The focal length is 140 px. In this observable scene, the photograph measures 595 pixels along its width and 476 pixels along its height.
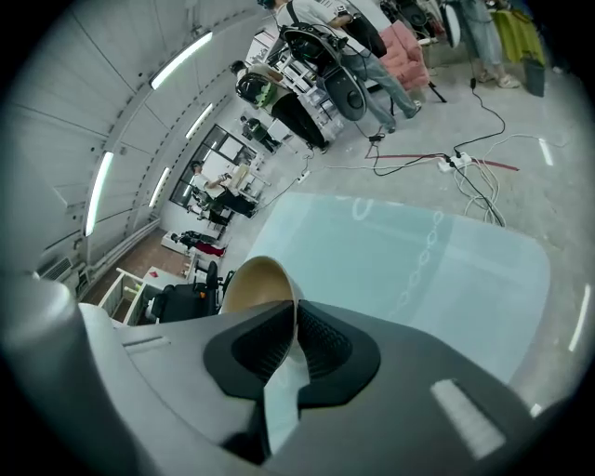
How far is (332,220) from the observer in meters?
0.278

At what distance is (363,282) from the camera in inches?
7.31

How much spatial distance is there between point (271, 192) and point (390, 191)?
235.9 cm

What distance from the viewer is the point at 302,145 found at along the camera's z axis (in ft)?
8.952

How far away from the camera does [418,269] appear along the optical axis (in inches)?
5.44

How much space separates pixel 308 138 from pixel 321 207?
6.603ft

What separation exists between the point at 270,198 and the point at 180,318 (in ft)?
8.167

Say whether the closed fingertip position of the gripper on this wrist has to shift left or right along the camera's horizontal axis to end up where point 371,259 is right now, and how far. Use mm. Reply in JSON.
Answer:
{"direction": "right", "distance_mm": 114}

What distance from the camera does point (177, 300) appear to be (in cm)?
149.3

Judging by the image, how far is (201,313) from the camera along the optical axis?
5.111 feet

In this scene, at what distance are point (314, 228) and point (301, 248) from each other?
0.055 m

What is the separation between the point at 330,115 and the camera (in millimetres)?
2404

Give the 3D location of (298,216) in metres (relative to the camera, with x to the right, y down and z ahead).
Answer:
(0.001, -0.046, 0.375)

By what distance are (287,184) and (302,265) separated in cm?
225.6

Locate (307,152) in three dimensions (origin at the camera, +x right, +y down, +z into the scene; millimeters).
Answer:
(160, -1499, 2378)

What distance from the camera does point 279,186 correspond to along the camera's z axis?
263.2cm

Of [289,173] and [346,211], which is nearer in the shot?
[346,211]

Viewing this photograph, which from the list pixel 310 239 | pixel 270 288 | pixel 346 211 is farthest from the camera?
pixel 310 239

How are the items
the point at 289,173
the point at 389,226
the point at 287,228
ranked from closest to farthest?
the point at 389,226
the point at 287,228
the point at 289,173

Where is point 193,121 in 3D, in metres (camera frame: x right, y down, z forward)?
(-3.045, -3.253, 2.845)

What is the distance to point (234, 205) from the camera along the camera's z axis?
2.806 metres

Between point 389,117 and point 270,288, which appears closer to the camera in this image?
point 270,288

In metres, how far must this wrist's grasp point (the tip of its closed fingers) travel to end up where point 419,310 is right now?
0.151

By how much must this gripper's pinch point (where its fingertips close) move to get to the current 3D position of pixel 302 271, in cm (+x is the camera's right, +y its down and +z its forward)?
(1.5, 2.8, 17.7)

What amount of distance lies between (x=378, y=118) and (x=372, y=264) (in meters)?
1.622

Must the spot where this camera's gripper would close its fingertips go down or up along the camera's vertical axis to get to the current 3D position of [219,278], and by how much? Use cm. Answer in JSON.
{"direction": "down", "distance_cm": 69.0}

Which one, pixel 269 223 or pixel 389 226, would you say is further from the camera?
pixel 269 223
